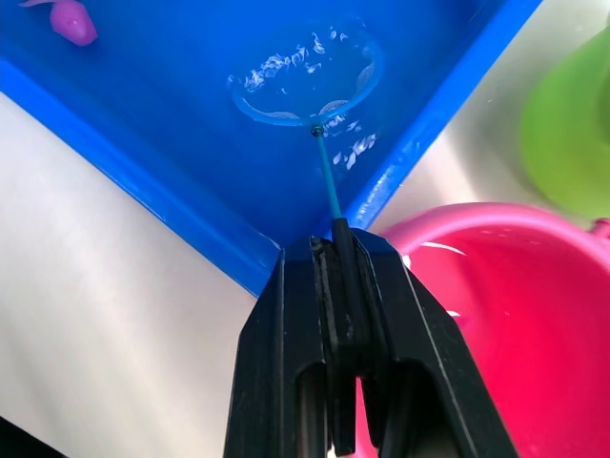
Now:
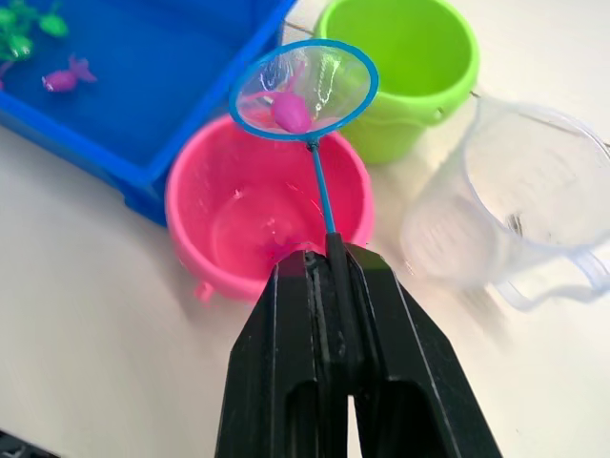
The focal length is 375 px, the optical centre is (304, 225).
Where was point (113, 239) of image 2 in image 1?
[212, 287]
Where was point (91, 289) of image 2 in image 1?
[184, 350]
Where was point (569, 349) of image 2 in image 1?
out of view
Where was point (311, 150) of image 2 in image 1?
moved
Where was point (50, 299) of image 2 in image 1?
[135, 354]
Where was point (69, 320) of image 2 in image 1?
[158, 385]
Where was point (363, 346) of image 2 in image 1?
on the gripper
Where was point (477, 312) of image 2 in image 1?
out of view
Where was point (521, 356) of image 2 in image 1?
out of view
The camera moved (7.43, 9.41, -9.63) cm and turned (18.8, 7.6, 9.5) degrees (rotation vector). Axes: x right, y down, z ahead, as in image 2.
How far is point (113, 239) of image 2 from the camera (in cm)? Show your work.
In image 1: (212, 287)
Lens distortion: small
Corrected for the turn = (212, 287) rotated by (-18.8, -7.6, -9.5) degrees = (166, 454)
Shift in y = 454 − 239 = 215 px
Pixels from centre = 454 − 225 = 229 px
Depth = (focal length × move down − pixels from centre × move ahead) / shift = (375 × 9.41 − 229 × (-9.63)) / 215 = (3528.75 − (-2205.27)) / 215 = 5734.02 / 215 = 26.7 cm
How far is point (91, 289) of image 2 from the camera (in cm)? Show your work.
In image 1: (184, 350)
Lens distortion: small
Corrected for the turn = (184, 350) rotated by (-18.8, -7.6, -9.5) degrees = (135, 553)
Shift in y = 553 − 289 = 264 px
Pixels from centre = 553 − 225 = 328 px
Depth = (focal length × move down − pixels from centre × move ahead) / shift = (375 × 9.41 − 328 × (-9.63)) / 264 = (3528.75 − (-3158.64)) / 264 = 6687.39 / 264 = 25.3 cm
